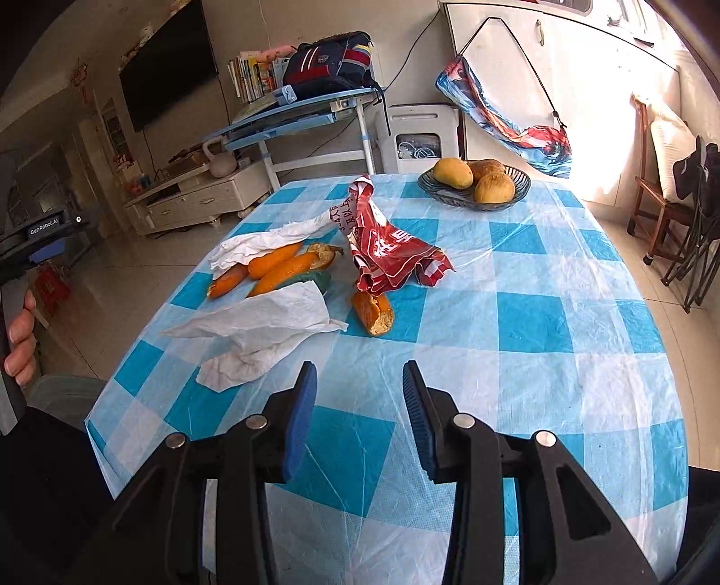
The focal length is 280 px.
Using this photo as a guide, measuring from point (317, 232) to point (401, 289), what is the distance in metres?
0.121

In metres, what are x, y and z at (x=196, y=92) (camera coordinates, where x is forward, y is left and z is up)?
(1.254, 1.143, 1.472)

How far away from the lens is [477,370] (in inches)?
6.02

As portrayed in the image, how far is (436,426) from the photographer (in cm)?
7.5

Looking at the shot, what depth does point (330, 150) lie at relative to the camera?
1.394 m

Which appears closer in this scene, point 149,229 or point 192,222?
point 192,222

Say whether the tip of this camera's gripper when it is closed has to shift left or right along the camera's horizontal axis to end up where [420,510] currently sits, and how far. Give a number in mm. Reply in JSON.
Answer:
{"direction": "right", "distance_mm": 28}

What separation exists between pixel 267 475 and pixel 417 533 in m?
0.085

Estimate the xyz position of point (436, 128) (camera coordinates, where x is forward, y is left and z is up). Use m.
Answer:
(0.974, -0.326, 0.737)

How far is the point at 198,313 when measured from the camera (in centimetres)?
24.3

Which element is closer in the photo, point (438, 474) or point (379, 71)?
point (438, 474)

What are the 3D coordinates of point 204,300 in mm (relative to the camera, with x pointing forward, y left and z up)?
(257, 161, 2)

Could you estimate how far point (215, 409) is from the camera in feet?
0.537

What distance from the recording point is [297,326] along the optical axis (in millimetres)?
171

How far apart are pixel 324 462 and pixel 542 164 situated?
1253 millimetres

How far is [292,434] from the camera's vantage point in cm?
7.4

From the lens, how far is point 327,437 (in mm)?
141

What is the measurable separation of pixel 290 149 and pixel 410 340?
1.644 meters

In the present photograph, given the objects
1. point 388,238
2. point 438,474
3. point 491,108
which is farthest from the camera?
point 491,108

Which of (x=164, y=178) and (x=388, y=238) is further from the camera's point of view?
(x=164, y=178)

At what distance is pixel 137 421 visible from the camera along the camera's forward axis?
157mm

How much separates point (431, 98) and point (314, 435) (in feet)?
4.798

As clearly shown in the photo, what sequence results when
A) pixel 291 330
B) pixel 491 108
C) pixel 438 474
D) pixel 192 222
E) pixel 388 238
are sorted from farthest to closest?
pixel 192 222, pixel 491 108, pixel 388 238, pixel 291 330, pixel 438 474

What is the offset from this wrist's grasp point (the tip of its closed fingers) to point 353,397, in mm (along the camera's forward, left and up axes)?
(28, 5, -20)

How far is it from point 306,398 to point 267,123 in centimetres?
125.8

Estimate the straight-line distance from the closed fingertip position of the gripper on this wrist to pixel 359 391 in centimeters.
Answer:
3.5

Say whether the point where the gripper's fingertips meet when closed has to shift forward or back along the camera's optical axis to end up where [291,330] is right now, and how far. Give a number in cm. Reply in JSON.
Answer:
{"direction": "forward", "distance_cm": 4.4}
